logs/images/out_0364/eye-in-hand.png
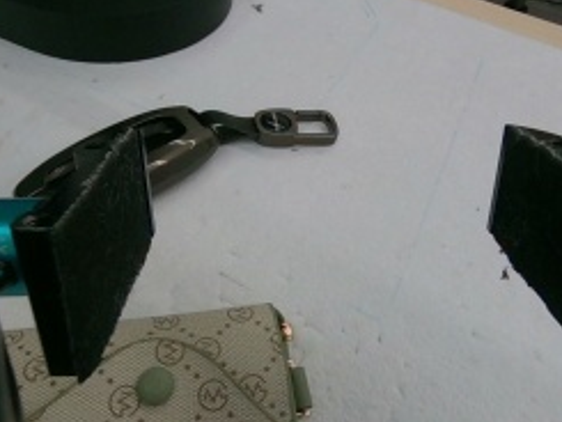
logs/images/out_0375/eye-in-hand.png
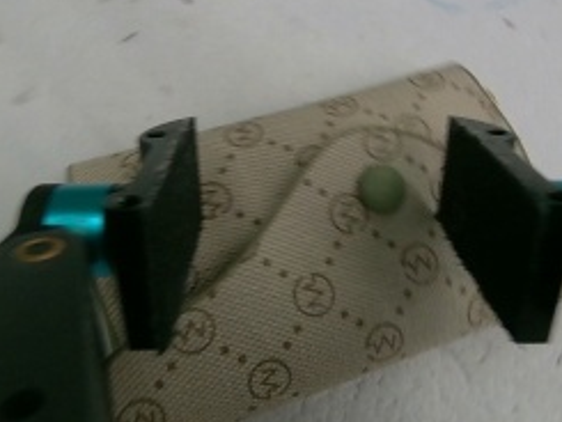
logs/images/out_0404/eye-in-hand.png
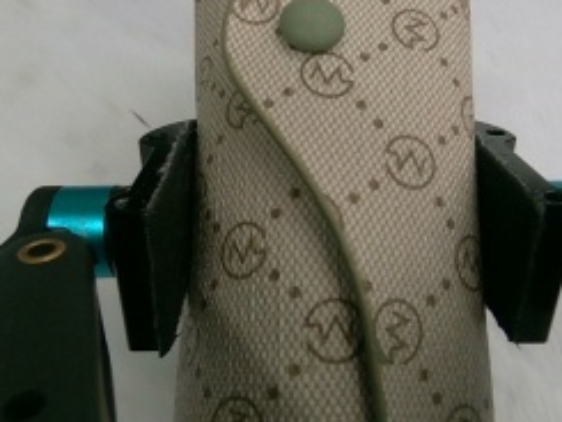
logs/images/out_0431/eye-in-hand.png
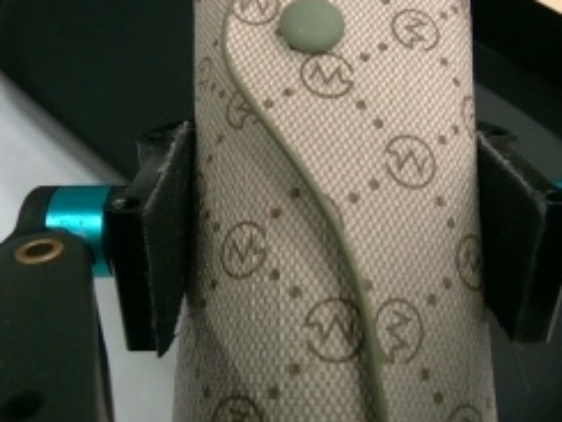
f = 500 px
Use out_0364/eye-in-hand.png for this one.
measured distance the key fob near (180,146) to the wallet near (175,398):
11.1 cm.
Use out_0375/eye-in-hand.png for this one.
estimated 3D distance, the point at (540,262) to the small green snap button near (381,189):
3.1 cm.
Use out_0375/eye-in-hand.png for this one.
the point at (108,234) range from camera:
7.1 cm.
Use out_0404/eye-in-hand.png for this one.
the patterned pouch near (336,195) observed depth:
8.0 cm.
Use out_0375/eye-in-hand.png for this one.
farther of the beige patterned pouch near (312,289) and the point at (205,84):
The point at (205,84).
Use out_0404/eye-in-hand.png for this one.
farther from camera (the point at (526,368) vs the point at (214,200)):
The point at (526,368).
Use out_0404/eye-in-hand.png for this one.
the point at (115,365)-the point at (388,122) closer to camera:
The point at (388,122).
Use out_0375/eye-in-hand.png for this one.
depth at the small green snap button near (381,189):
9.6 cm.
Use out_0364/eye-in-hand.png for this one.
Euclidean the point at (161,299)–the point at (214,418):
5.9 cm.
